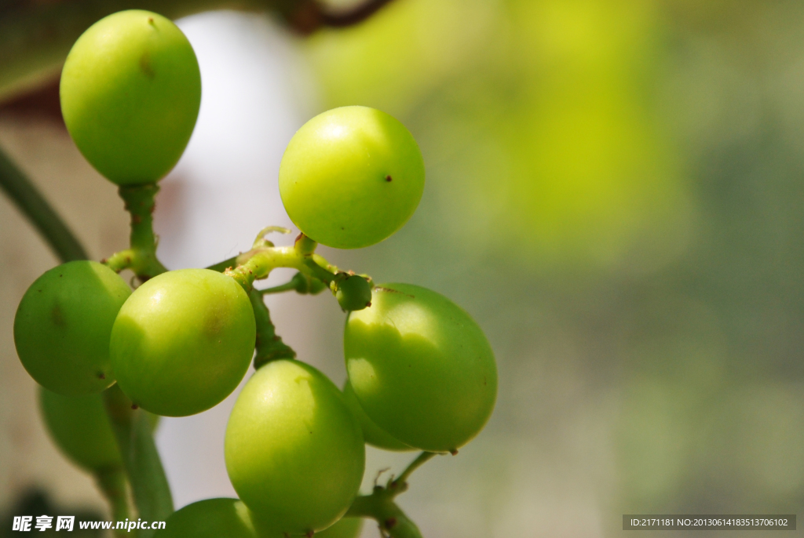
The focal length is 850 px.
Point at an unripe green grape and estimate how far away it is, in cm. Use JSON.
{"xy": [132, 95], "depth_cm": 8.9}
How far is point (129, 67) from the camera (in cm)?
8.9
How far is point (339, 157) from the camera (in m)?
0.082
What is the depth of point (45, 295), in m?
0.085
